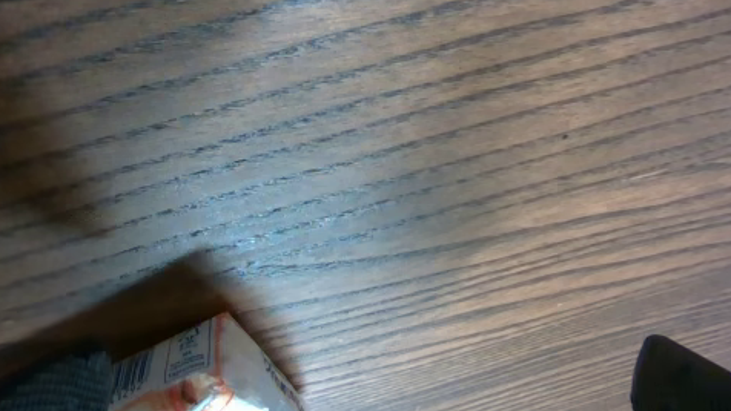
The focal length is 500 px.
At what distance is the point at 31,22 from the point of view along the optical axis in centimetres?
8.2

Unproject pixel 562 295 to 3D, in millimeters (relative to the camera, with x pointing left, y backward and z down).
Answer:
(-67, -170, 30)

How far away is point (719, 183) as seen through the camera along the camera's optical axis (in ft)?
0.529

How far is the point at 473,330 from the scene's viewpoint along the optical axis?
16.6 centimetres

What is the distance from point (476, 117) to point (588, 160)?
0.041 m

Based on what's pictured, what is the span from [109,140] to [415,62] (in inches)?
2.54

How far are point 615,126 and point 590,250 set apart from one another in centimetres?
4.5

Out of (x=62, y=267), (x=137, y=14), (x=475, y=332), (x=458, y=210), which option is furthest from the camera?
(x=475, y=332)

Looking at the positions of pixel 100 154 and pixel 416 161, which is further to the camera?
pixel 416 161

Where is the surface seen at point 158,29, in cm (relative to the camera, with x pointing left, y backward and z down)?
(3.7, -8.9, -3.2)

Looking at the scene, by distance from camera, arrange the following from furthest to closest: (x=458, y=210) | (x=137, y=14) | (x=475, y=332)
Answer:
(x=475, y=332), (x=458, y=210), (x=137, y=14)

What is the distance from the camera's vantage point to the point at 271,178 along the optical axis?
4.43 inches

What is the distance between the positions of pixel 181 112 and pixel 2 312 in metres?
0.064

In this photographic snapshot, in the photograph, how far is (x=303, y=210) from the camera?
120mm

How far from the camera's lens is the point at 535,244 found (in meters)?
0.151

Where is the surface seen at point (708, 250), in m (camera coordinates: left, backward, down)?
(-0.125, -0.181, 0.016)

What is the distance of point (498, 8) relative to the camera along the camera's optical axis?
4.14 inches

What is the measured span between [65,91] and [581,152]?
0.123 m

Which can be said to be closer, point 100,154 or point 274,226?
point 100,154

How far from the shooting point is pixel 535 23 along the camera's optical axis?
110 millimetres

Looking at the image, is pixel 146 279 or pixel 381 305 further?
pixel 381 305

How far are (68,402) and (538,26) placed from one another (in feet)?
0.377

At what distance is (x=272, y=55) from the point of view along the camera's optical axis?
0.319ft
